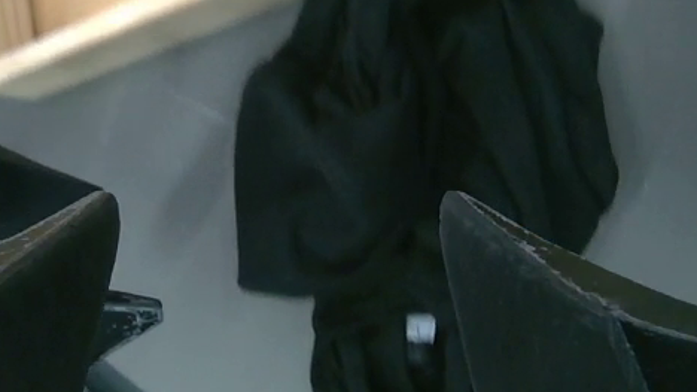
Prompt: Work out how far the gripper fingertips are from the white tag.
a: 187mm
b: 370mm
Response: a

